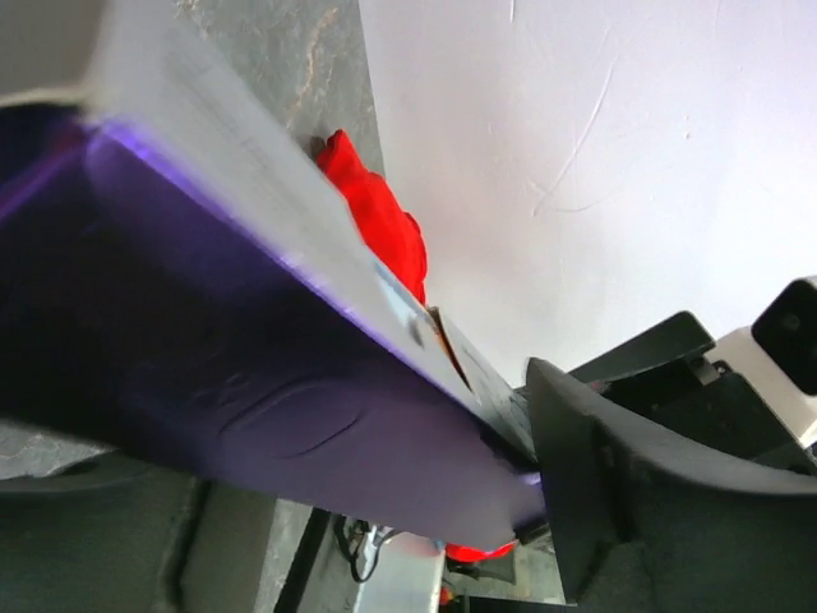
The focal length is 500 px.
Tell me the along-axis distance from the gripper's tips to the red cloth @ (389, 230). [cm] No need to be exact. Answer in a sentence.
=> In the gripper's forward direction, the gap from the tips to the red cloth @ (389, 230) measures 25 centimetres.
Is the red cloth @ (389, 230) leftwards compared to the claw? Yes or no?
=> yes
